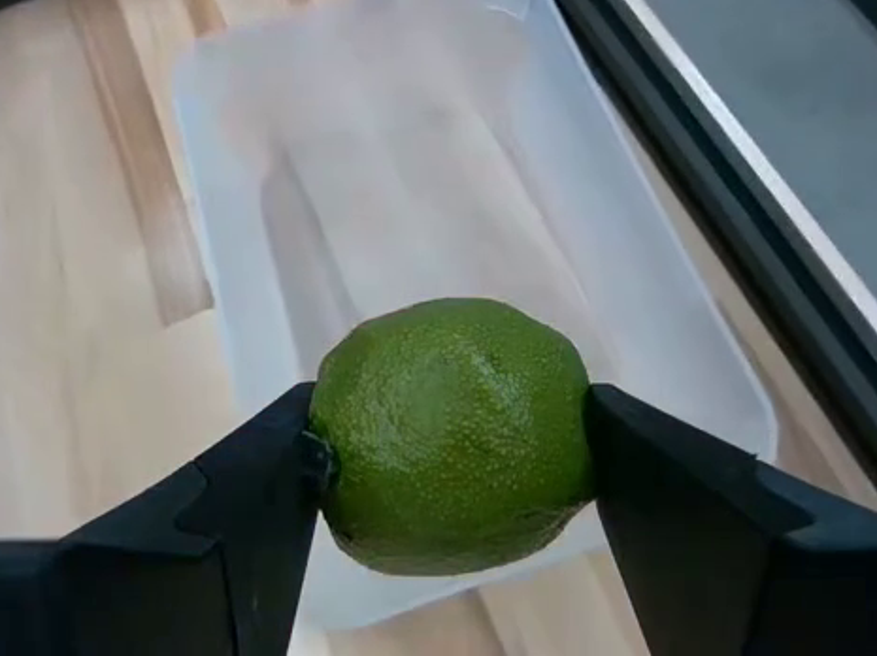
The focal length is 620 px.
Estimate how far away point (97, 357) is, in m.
0.235
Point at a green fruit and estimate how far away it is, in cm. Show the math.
Pixel: (447, 394)
Edges: (445, 300), (456, 571)
Span in pixels = √((456 − 445)² + (571 − 300)²) = 271 px
Real span ≈ 4.2 cm
Depth = focal length × real span ÷ span in pixels = 620 × 4.2 ÷ 271 = 9.6 cm
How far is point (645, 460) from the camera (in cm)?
8.5
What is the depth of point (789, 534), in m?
0.060
